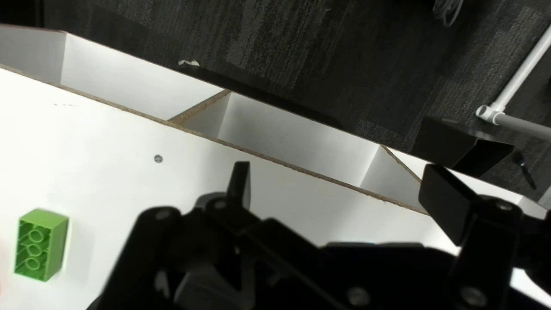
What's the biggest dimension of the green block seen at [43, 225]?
6.9 centimetres
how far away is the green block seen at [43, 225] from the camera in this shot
28.6 centimetres
